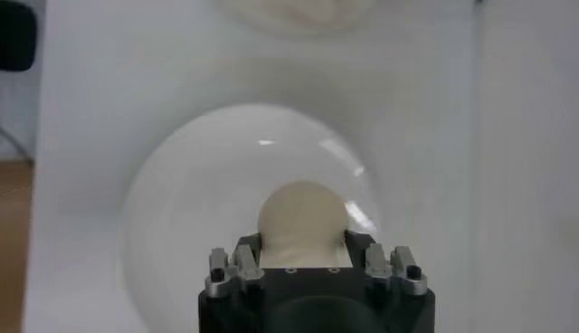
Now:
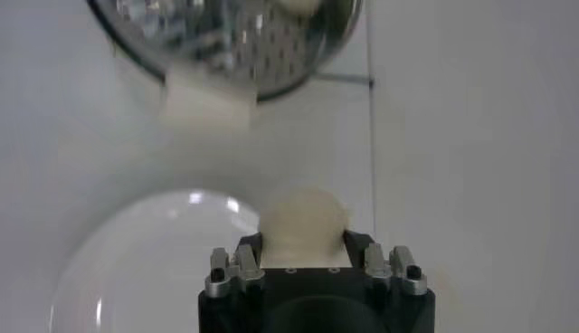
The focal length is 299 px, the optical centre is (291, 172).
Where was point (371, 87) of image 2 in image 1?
[480, 0]
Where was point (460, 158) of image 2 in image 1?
out of view
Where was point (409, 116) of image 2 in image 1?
[542, 25]
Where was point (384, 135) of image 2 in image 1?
[495, 58]
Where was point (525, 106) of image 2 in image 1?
out of view
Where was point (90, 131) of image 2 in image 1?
[158, 29]
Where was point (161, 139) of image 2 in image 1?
[235, 45]
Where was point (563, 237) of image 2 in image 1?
out of view
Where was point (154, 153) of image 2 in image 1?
[227, 60]
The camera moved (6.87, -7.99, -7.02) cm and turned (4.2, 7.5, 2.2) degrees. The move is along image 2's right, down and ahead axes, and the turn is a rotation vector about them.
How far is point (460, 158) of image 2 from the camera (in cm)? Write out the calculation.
In image 1: out of view, so can't triangulate
Depth ≈ 43.7 cm
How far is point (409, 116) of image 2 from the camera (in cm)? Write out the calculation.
In image 1: (542, 25)
Lens distortion: small
With the camera's turn undone = (542, 25) rotated by (-4.2, -7.5, -2.2) degrees = (471, 55)
Disparity in x = 471 - 409 = 62 px
Pixels from centre = 471 - 291 = 180 px
Depth = (focal length · move right - pixels from centre · move ahead) / disparity = (299 · 6.87 - 180 · (-7.02)) / 62 = (2054.13 - (-1263.6)) / 62 = 3317.73 / 62 = 53.5 cm
